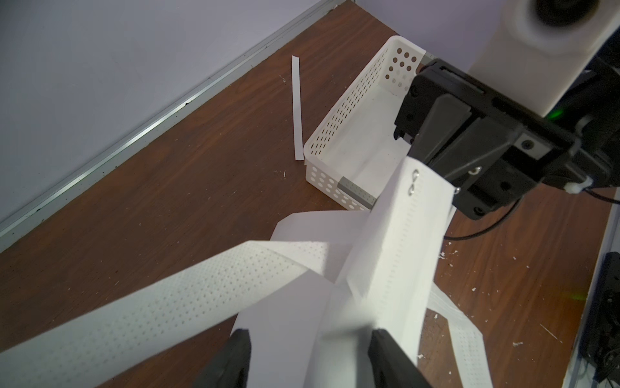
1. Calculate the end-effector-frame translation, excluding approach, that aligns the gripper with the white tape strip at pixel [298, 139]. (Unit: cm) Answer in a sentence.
The end effector points straight at the white tape strip at pixel [298, 139] after shifting 2.0 centimetres left and 1.0 centimetres up.
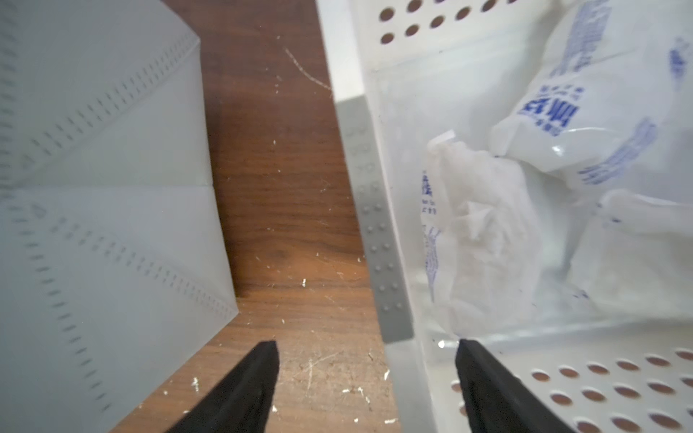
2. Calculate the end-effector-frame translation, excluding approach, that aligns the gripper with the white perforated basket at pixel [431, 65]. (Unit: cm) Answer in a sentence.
The end effector points straight at the white perforated basket at pixel [431, 65] after shifting 4.8 centimetres right and 10.1 centimetres up.
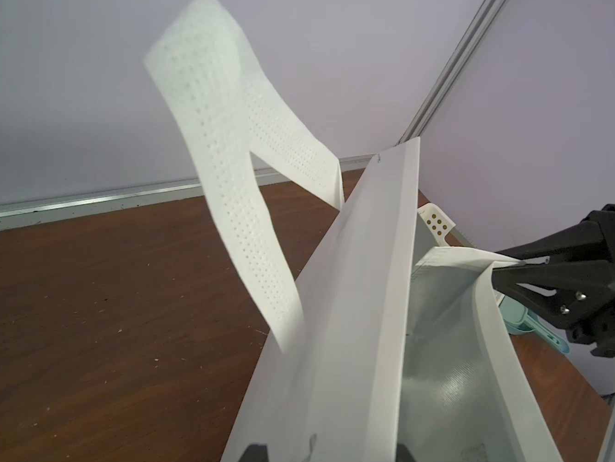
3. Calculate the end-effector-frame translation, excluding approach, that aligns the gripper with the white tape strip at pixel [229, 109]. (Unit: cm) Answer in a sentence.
The end effector points straight at the white tape strip at pixel [229, 109] after shifting 2.5 centimetres left and 8.6 centimetres up.
